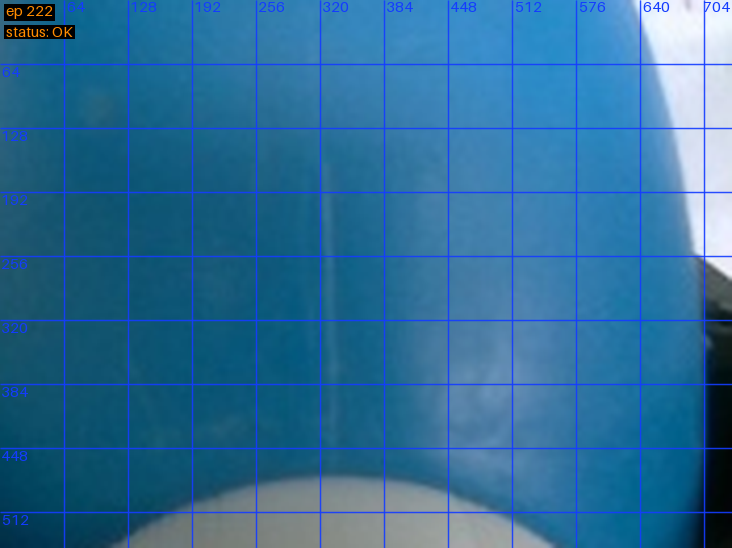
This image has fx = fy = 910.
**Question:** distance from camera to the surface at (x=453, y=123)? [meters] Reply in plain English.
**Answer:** Estimated at 0.066 meters.

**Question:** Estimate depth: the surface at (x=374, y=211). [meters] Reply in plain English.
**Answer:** That's 0.064 meters.

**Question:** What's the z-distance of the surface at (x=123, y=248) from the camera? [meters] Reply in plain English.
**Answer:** 0.062 meters from the camera.

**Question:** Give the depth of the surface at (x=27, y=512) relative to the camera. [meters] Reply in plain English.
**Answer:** I'd say 0.062 meters.

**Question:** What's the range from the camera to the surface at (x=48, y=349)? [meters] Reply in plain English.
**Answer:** Approximately 0.062 meters.

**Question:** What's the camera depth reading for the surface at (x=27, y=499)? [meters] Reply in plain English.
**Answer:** That's 0.062 meters.

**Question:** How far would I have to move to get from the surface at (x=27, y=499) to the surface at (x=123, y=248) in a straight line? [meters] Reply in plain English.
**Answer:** 0.019 meters or so.

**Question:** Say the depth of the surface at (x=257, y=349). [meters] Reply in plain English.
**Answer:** 0.062 meters from the camera.

